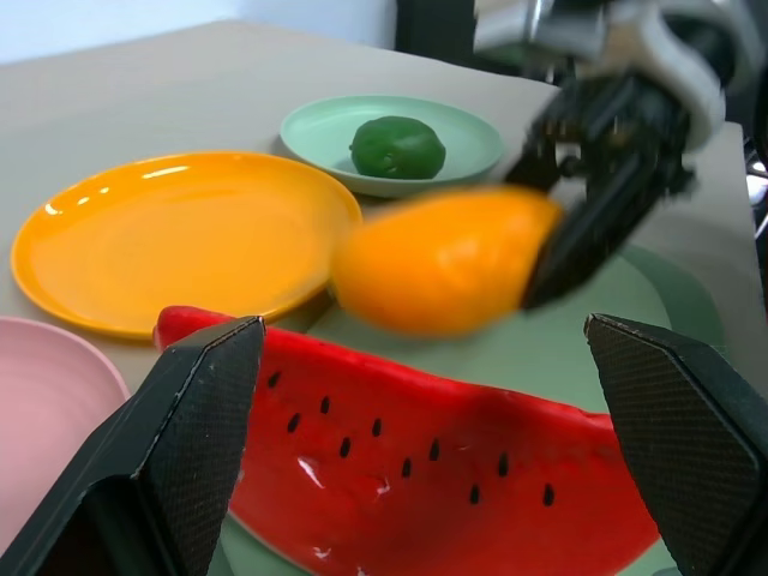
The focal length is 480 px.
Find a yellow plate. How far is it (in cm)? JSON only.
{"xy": [231, 233], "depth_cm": 31.0}
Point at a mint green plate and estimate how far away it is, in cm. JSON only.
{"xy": [318, 132], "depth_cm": 44.3}
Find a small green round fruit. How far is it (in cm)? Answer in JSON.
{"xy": [393, 147], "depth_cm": 35.5}
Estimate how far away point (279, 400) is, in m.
0.131
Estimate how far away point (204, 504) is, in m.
0.070
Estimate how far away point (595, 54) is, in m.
0.177
